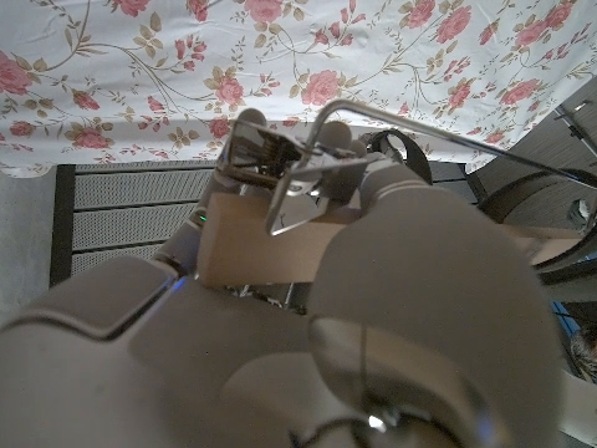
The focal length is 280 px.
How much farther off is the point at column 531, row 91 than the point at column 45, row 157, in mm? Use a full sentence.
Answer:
Taking the point at column 45, row 157 as the reference, the point at column 531, row 91 is farther away by 244 mm.
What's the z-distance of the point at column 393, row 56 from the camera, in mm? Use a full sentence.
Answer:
The camera's distance to the point at column 393, row 56 comes out to 623 mm.
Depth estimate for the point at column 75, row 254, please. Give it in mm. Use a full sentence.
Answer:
The camera sees the point at column 75, row 254 at a depth of 1162 mm.
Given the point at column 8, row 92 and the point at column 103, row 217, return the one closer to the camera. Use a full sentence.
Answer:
For the point at column 8, row 92 versus the point at column 103, row 217, closer to the camera is the point at column 8, row 92.
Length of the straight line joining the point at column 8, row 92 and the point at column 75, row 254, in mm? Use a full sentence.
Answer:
The distance separating the point at column 8, row 92 and the point at column 75, row 254 is roughly 912 mm.
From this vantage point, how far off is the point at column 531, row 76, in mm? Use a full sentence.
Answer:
In this image, the depth of the point at column 531, row 76 is roughly 798 mm.
